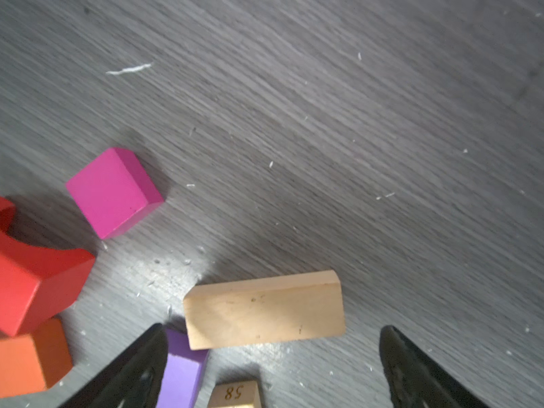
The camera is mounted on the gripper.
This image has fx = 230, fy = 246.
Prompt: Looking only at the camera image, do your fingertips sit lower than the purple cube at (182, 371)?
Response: no

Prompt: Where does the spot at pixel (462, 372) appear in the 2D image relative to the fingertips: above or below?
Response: below

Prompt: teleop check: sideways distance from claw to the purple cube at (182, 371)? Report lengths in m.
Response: 0.04 metres left

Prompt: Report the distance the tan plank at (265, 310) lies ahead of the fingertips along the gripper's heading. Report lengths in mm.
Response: 13 millimetres

